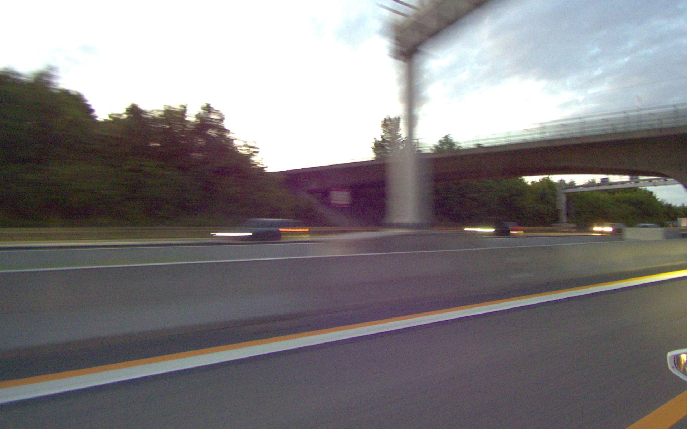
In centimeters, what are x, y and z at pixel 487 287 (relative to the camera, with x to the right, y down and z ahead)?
(289, 138, 721)

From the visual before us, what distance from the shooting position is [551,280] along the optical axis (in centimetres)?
838

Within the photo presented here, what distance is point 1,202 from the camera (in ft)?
83.6

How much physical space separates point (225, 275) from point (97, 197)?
96.2ft

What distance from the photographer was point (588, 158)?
86.0 feet

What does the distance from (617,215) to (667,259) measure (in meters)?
64.9

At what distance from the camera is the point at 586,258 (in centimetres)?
954

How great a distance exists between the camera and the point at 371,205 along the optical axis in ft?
156

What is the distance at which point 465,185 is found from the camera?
49764 mm

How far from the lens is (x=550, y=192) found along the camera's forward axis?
5809 cm

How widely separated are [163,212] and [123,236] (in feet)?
12.8

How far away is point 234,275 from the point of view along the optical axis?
483 centimetres

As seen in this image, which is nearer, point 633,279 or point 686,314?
point 686,314

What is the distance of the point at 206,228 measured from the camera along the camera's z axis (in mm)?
26866

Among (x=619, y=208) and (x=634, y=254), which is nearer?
(x=634, y=254)

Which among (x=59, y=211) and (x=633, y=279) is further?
(x=59, y=211)

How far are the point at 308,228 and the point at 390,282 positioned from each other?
55.9 feet

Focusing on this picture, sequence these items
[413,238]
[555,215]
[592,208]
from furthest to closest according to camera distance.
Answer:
[592,208] > [555,215] > [413,238]

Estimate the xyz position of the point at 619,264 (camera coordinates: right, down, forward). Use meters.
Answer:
(7.93, 1.32, 10.22)

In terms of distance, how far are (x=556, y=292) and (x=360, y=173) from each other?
32.1 meters

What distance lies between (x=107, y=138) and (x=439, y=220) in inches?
1479

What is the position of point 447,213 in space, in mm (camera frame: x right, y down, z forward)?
(13997, -515, 48669)

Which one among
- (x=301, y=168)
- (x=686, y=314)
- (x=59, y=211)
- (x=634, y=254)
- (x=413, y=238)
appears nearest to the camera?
(x=686, y=314)
